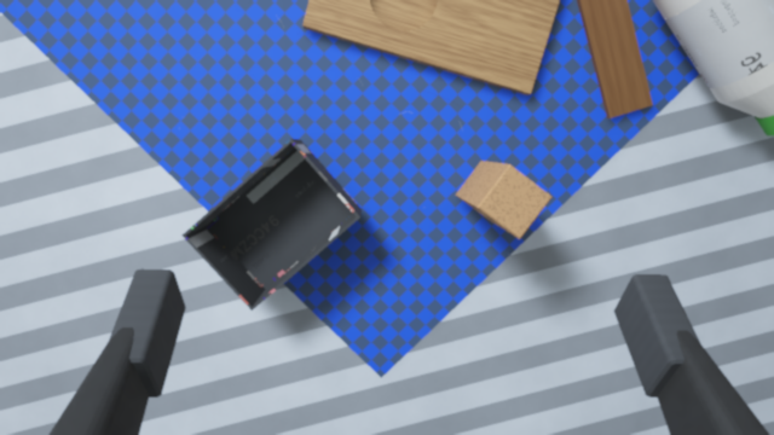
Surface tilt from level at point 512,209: 0°
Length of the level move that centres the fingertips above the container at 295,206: 0.068 m
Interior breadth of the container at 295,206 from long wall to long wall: 0.057 m
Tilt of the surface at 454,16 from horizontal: 0°
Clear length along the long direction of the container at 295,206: 0.083 m
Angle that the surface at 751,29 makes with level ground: 17°
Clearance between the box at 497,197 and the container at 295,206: 0.063 m
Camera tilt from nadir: 7°
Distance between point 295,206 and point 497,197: 0.141 m
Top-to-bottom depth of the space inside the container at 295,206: 0.043 m
